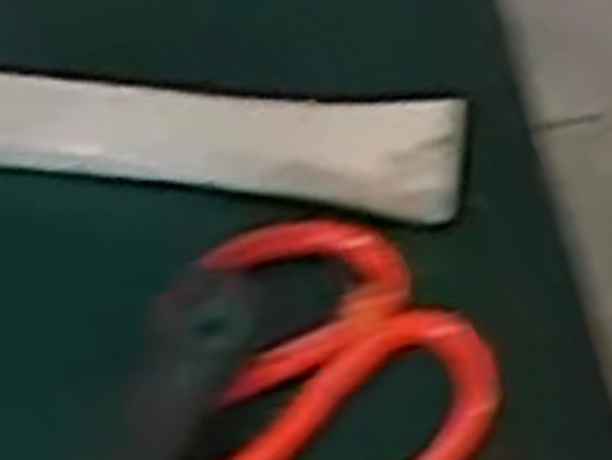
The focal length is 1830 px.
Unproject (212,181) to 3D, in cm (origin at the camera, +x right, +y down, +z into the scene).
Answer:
(-2.8, -1.4, 54.3)

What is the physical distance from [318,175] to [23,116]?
0.090 meters

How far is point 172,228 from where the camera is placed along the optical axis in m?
0.548

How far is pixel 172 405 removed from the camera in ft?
1.613

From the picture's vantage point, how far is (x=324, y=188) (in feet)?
1.761

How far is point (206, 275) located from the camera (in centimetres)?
51.3

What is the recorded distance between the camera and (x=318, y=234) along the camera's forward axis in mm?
538

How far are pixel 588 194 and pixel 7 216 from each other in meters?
0.957

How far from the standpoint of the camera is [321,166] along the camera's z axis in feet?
1.746

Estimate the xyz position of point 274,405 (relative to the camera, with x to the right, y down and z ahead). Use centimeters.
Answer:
(-0.9, 4.9, 50.5)

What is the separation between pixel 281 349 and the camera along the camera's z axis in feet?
1.678

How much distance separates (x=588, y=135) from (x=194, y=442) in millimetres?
1007

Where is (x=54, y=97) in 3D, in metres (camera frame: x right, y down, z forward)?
(-0.075, -0.039, 0.543)

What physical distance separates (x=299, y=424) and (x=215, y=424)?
0.023m

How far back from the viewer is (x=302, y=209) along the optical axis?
54.3 cm

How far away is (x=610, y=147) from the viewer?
1469 millimetres
